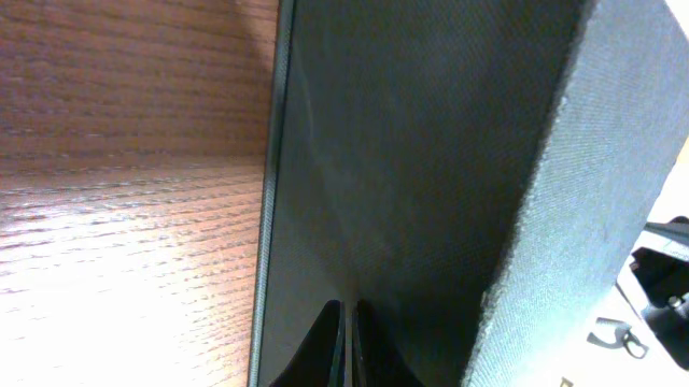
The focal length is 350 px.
Which has the larger depth value, point x=188, y=120 or point x=601, y=46? Return JSON.
Answer:
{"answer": "point x=188, y=120"}
Estimate how far point x=12, y=154 lies from point x=435, y=215 in the physical scene. [cm] Return JSON.
Answer:
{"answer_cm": 9.3}
What distance is point x=33, y=105 from the camera at in cm? Return JSON.
Answer:
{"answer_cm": 7.5}
